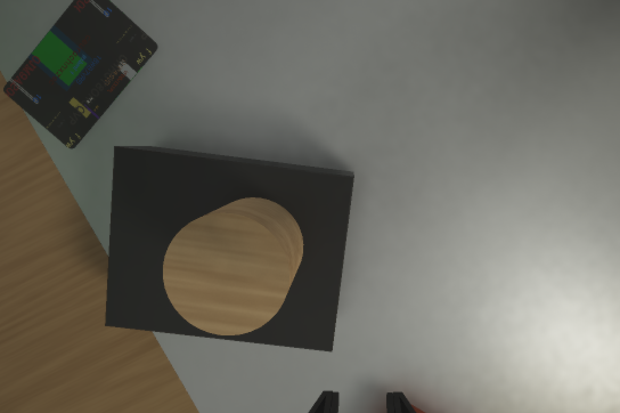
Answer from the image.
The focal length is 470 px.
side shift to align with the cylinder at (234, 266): 5.4 cm to the left.
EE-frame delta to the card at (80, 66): 17.3 cm to the left, 12.3 cm up and 15.4 cm forward.
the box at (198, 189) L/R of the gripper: Left.
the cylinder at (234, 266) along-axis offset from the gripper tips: 4.7 cm.
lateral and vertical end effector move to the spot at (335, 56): 1.8 cm to the left and 13.0 cm up.
